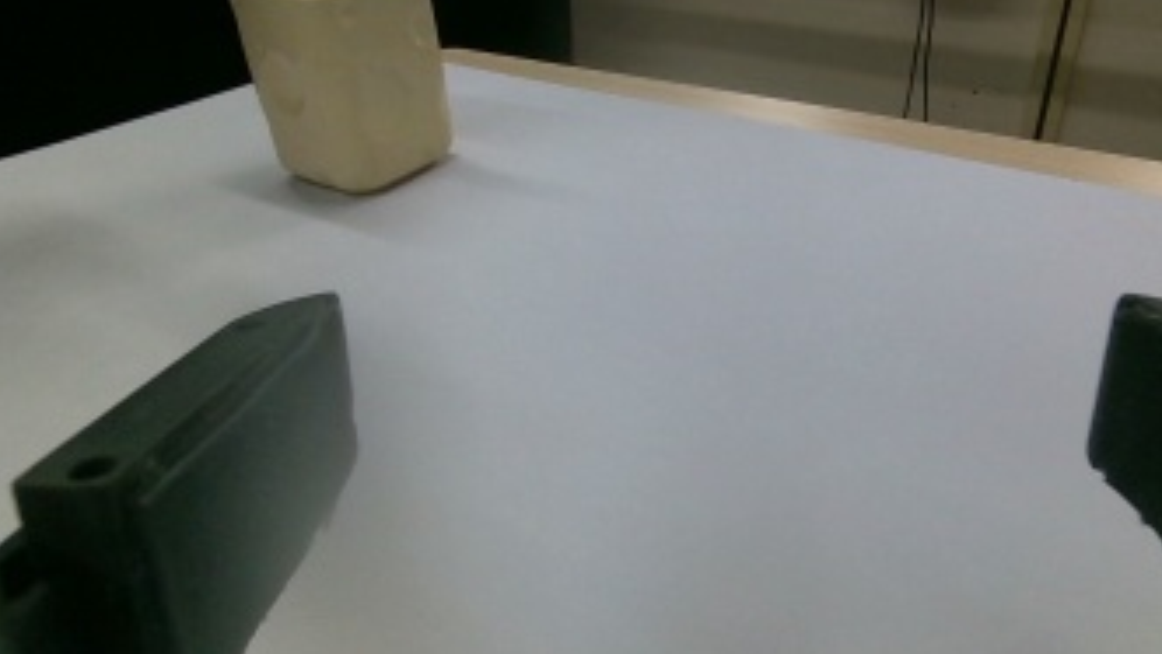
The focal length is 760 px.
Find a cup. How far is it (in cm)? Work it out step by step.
Pixel: (337, 36)
Edge pixels: (259, 94), (437, 59)
Apparent span = √((437 - 259)² + (94 - 59)²) = 181 px
True span ≈ 9.5 cm
Depth = focal length × true span / apparent span = 760 × 9.5 / 181 = 39.9 cm
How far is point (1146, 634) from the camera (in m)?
0.182
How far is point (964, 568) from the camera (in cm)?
20.1
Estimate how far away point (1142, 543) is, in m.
0.204
